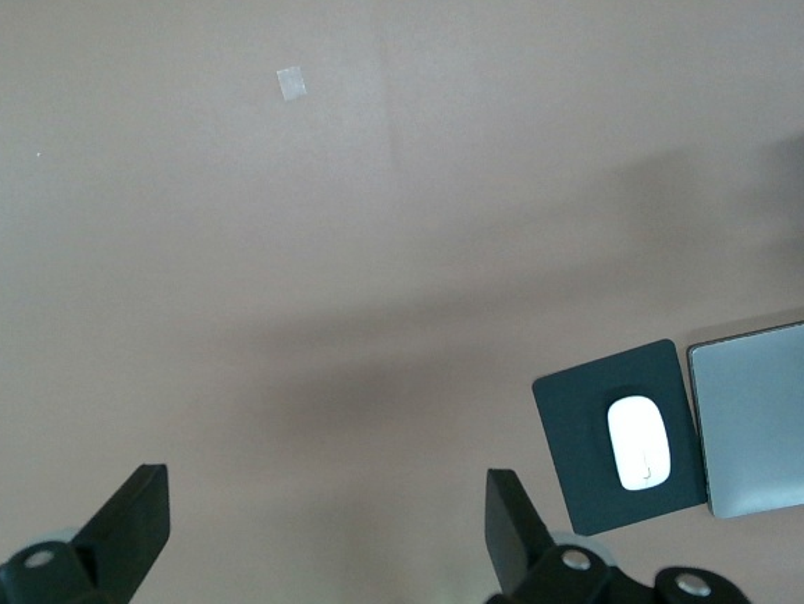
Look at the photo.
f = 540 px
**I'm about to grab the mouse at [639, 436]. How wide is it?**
About 60mm across.

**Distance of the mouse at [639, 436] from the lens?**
About 590mm.

